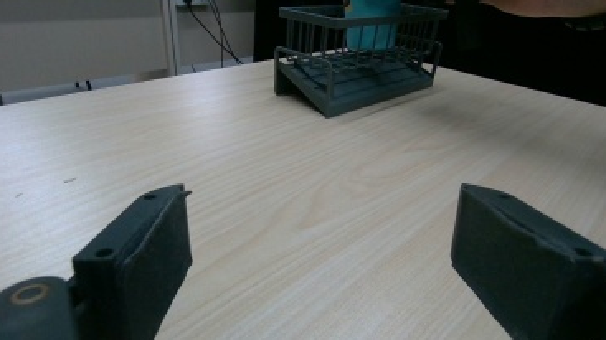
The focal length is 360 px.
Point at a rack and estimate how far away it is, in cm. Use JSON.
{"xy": [357, 61], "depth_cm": 46.9}
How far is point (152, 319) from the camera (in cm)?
7.8
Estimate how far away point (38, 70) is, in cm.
129.1
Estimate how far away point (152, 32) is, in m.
1.515
